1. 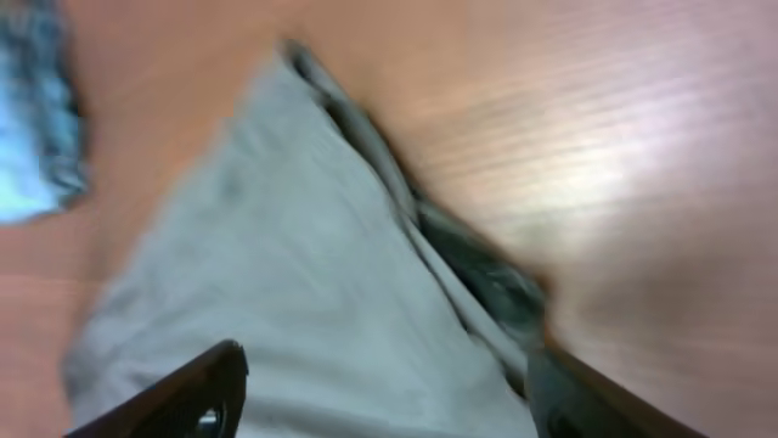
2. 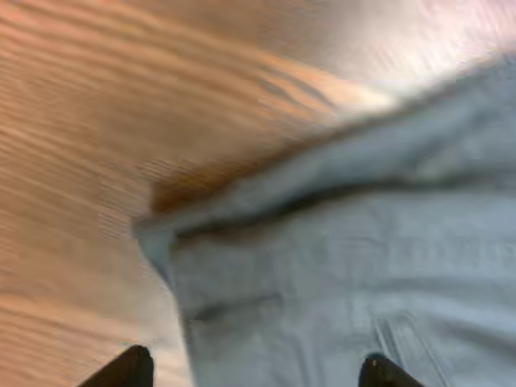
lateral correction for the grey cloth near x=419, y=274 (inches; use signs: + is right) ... +3
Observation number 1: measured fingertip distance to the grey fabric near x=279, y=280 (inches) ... 9
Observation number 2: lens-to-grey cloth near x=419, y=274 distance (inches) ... 8
